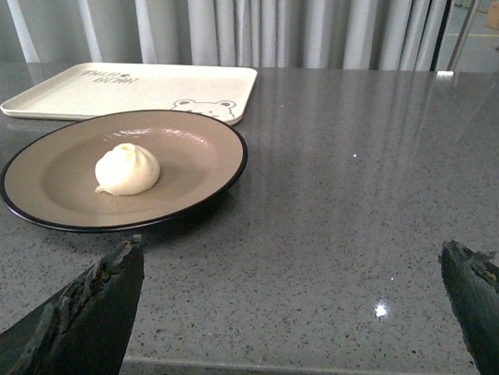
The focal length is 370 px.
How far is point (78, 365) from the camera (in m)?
0.071
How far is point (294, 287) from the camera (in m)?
0.275
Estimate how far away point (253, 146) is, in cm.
47.7
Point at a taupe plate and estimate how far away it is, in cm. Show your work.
Location: (48, 182)
Edges: (1, 192), (246, 149)
Span in pixels = sqrt((246 - 1)^2 + (192 - 149)^2) = 249 px
Physical span ≈ 21.6 cm
Depth = focal length * physical span / span in pixels = 370 * 21.6 / 249 = 32.1 cm
